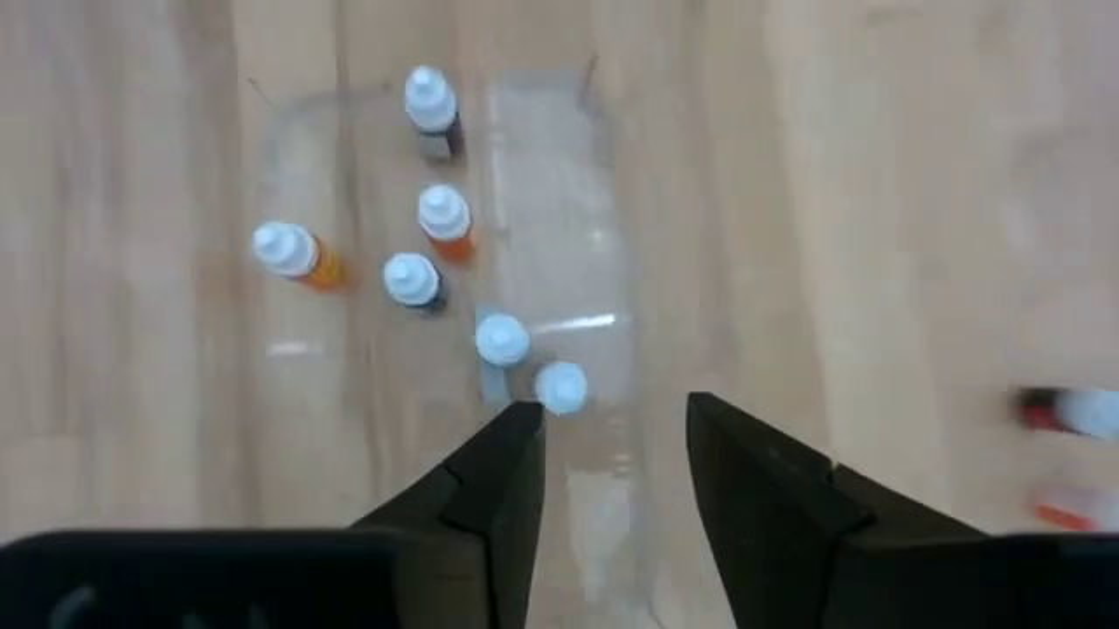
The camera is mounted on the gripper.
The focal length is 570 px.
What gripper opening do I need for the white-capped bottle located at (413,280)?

~1.9 cm

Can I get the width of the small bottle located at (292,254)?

~1.7 cm

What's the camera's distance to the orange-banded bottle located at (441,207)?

~18.8 cm

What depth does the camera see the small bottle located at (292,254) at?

~18.8 cm

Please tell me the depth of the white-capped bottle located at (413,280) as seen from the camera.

~18.7 cm

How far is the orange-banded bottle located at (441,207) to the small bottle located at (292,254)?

~5.2 cm

